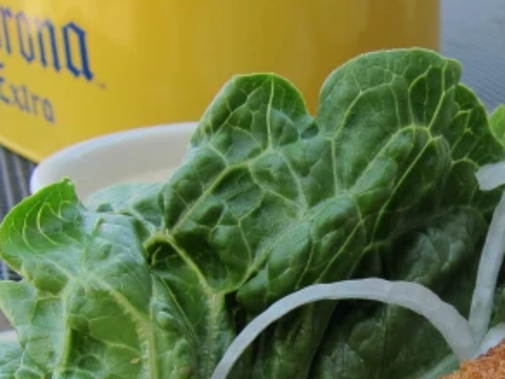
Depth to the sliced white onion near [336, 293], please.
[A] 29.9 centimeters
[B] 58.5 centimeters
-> A
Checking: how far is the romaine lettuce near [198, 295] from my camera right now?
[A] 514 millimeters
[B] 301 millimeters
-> B
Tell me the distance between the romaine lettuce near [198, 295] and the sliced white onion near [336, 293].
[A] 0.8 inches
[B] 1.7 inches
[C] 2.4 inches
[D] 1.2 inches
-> D
